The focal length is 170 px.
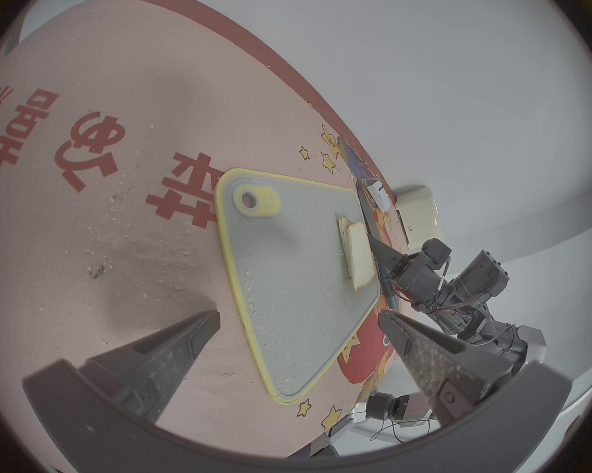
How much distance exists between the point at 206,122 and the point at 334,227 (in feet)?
0.594

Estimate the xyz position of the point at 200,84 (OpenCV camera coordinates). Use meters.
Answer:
(-0.089, -0.141, 0.110)

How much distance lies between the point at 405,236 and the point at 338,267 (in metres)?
0.638

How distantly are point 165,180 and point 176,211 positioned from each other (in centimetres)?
2.2

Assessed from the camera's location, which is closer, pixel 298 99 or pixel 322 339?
pixel 322 339

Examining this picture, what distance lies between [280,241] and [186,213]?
0.254 feet

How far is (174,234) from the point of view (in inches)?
3.50

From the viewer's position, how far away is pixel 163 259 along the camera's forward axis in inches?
3.22

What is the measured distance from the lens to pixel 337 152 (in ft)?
0.982

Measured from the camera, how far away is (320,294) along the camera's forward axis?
0.566 ft

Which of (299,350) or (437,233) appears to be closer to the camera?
(299,350)

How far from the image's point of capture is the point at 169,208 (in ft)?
0.290

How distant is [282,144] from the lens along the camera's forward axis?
0.591 feet

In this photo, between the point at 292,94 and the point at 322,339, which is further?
the point at 292,94

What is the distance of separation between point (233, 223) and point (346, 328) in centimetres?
18.5

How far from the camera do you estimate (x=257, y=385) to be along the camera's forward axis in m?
0.103

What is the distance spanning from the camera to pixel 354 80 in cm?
28.4

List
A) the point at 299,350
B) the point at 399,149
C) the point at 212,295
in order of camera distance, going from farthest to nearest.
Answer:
the point at 399,149
the point at 299,350
the point at 212,295

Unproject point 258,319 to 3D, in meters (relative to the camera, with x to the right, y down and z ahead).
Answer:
(-0.027, 0.061, 0.117)

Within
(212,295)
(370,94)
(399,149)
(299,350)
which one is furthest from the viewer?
(399,149)

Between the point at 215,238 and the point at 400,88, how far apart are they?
488mm

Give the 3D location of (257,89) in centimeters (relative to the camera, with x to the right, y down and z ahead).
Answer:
(-4.8, -18.2, 16.7)

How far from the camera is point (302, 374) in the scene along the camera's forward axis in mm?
135
